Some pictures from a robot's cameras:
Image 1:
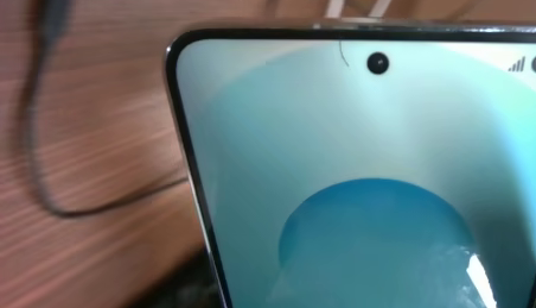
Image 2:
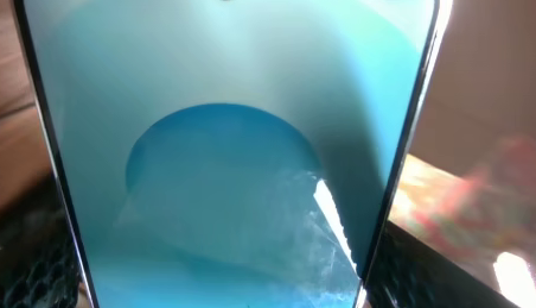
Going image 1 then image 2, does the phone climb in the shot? Yes.
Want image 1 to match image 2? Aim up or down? Down.
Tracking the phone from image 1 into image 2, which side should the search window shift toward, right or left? Left.
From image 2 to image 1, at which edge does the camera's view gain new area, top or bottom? Top.
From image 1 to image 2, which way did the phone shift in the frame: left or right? Left.
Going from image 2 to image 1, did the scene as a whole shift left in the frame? No.
